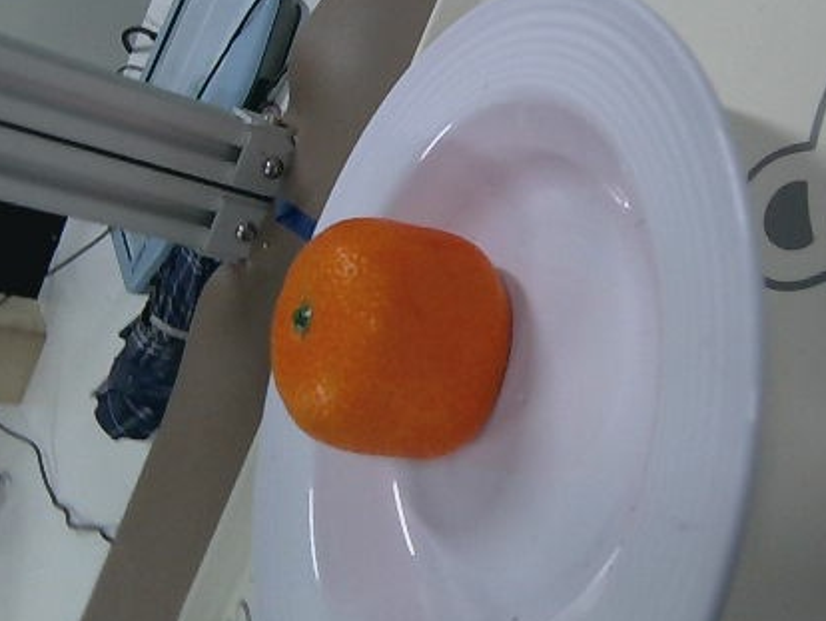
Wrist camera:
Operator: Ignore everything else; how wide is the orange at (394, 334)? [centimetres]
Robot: 6 centimetres
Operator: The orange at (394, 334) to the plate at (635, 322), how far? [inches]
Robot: 2 inches
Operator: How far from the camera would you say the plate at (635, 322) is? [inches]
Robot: 9 inches
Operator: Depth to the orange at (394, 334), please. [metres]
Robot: 0.23 metres
